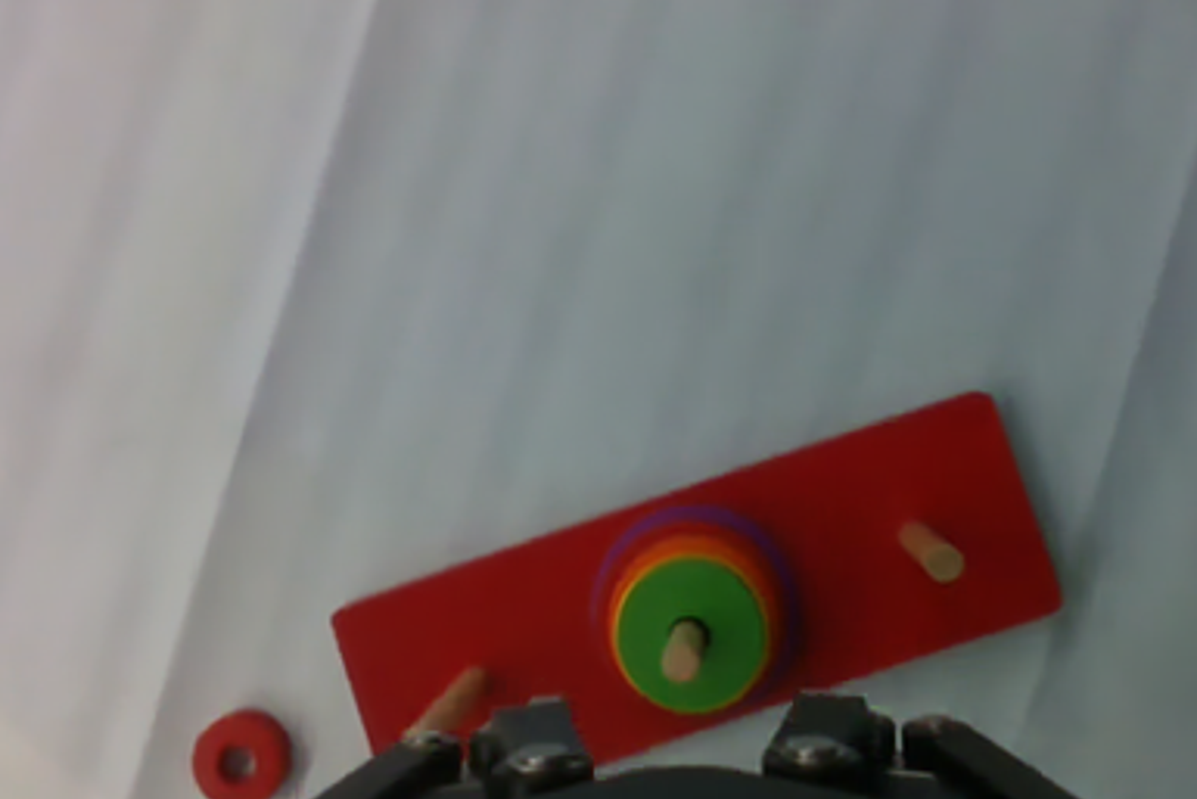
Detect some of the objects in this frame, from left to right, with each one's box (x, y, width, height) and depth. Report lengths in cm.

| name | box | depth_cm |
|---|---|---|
| red wooden peg board | [333, 395, 727, 367] | 35.6 |
| green ring | [616, 557, 152, 158] | 32.4 |

